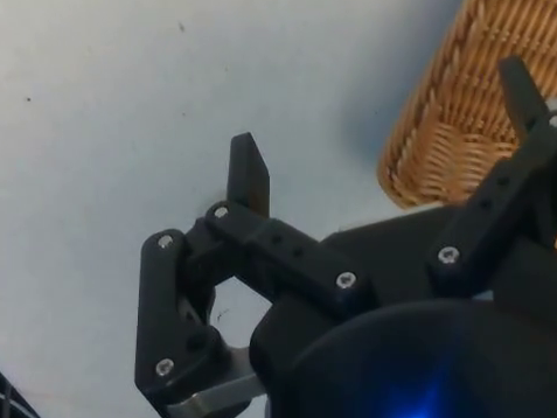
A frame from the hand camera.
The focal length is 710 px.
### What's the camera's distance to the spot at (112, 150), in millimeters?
467 mm

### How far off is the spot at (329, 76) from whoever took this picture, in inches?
16.2 in

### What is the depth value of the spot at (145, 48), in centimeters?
41.4 cm

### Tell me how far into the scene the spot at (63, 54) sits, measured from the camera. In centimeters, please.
42.3 cm

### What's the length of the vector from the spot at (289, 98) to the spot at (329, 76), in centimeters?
2.9 cm

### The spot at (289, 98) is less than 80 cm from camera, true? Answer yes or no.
yes

